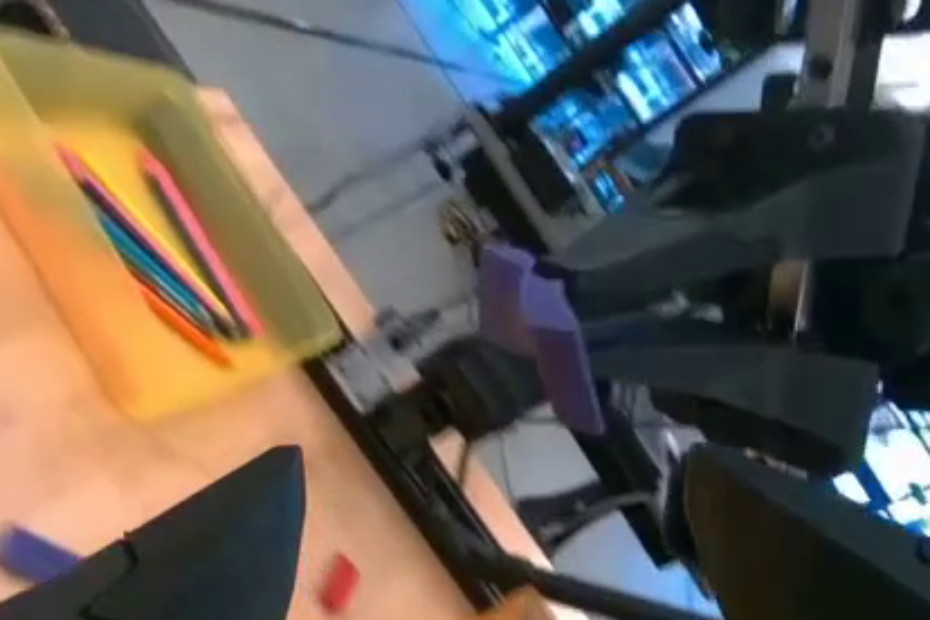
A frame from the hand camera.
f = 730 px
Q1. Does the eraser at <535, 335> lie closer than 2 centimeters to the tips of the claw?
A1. no

